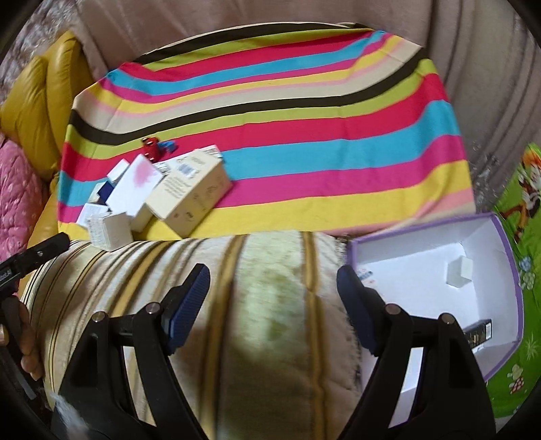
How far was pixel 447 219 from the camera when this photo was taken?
0.207m

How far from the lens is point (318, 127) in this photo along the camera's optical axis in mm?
319

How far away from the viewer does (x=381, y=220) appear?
22.3cm

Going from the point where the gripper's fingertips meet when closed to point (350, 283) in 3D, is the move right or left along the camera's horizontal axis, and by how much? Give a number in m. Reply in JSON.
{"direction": "right", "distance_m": 0.036}

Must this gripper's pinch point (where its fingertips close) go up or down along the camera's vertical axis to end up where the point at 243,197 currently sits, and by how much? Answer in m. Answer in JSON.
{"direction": "up", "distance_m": 0.053}

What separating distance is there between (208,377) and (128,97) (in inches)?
26.17

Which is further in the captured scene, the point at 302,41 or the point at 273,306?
the point at 302,41

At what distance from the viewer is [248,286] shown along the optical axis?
0.138 meters

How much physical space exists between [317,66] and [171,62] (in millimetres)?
453

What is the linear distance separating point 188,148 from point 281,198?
0.193 meters

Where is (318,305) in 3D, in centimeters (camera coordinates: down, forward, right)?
(6.7, 13.5, 3.1)

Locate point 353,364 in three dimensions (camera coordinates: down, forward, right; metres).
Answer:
(0.112, 0.113, 0.058)

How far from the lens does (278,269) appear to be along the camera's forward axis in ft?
0.503

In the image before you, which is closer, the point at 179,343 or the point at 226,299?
the point at 179,343

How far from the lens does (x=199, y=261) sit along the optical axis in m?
0.159

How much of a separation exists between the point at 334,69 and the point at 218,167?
0.434 meters

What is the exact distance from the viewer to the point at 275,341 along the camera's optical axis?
10.7cm

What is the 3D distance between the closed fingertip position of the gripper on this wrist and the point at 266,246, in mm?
48

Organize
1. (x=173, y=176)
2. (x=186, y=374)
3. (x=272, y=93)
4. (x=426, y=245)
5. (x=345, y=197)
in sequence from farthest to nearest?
(x=272, y=93), (x=426, y=245), (x=345, y=197), (x=173, y=176), (x=186, y=374)

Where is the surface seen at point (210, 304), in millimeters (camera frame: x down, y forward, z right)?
(62, 125, -42)

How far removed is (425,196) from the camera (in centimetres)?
21.1

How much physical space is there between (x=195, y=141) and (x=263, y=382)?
0.351 meters

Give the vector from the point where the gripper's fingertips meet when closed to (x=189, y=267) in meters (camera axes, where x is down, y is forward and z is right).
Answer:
(0.009, 0.025, -0.069)

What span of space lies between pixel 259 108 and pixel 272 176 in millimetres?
184

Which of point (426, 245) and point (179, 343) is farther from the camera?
point (426, 245)

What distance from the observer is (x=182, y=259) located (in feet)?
0.536

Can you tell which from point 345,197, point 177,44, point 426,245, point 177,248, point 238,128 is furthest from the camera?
point 177,44
